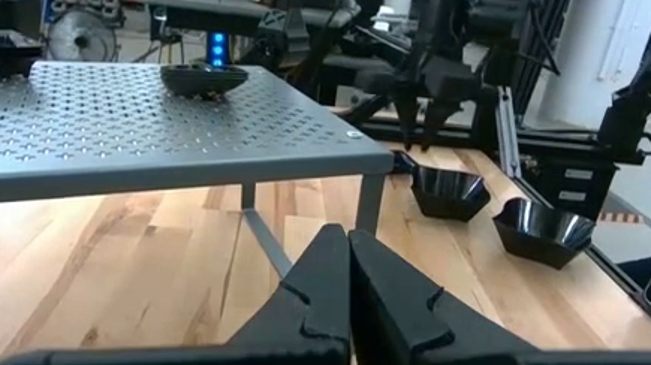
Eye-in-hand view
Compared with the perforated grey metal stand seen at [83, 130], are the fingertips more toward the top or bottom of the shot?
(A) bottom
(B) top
(A) bottom
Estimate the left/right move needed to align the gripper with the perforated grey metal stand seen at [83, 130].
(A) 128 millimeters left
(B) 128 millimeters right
(A) 128 millimeters left
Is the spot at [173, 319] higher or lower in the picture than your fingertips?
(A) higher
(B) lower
(B) lower
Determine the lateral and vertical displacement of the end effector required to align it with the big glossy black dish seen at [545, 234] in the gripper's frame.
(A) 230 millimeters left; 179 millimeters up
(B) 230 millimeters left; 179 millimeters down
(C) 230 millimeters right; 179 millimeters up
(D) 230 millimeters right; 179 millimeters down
(D) 230 millimeters right; 179 millimeters down
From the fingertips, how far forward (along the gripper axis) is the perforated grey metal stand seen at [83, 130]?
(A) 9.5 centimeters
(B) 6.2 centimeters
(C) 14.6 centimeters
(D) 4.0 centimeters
(C) 14.6 centimeters
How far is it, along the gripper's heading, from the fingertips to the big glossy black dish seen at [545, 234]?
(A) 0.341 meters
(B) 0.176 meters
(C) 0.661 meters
(A) 0.341 meters
